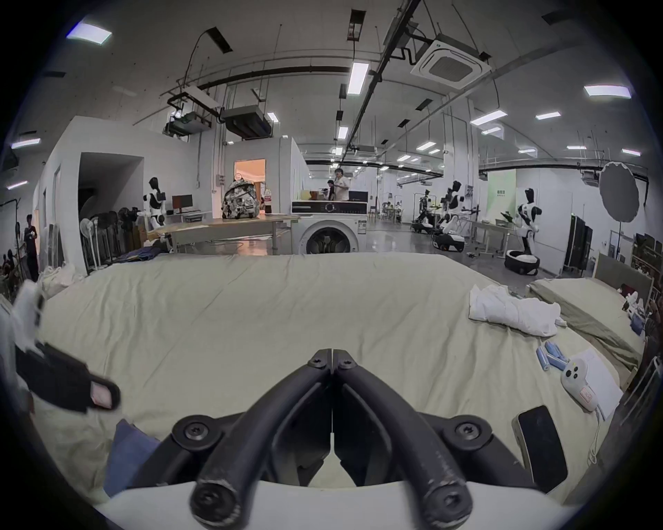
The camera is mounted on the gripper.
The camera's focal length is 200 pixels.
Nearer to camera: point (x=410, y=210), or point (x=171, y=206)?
Point (x=171, y=206).
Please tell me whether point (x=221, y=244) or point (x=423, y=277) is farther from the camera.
Point (x=221, y=244).
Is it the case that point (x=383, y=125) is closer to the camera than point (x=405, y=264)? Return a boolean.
False
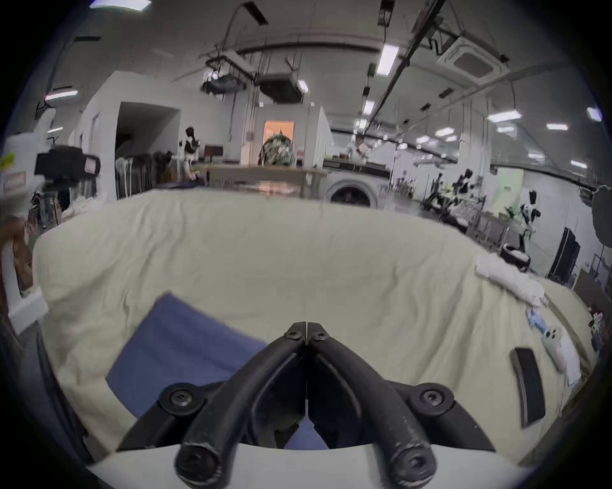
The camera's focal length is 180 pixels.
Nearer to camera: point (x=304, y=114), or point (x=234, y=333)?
Point (x=234, y=333).
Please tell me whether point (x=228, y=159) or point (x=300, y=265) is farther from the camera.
Point (x=228, y=159).
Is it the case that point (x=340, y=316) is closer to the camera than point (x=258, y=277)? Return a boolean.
True
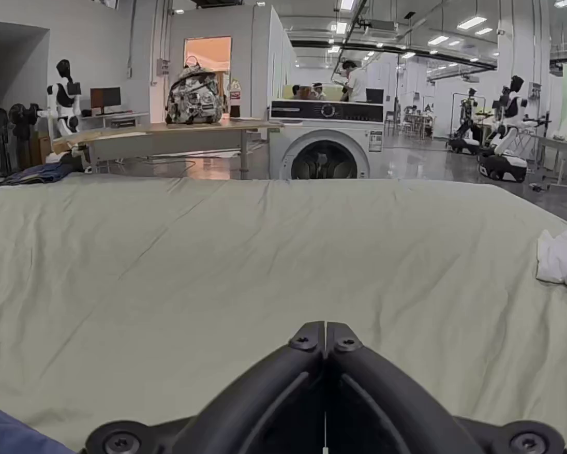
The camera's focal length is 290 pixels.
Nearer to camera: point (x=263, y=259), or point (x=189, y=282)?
Point (x=189, y=282).
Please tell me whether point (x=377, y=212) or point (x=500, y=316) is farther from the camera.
Point (x=377, y=212).
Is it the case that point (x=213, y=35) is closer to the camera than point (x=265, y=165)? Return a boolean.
False
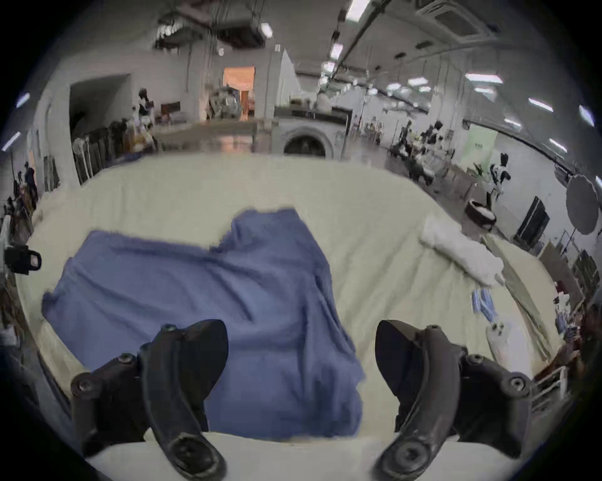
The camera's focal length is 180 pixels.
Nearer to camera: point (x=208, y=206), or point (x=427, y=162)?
Point (x=208, y=206).
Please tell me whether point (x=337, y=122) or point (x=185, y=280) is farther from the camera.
Point (x=337, y=122).
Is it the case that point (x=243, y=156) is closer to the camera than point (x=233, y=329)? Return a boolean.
False
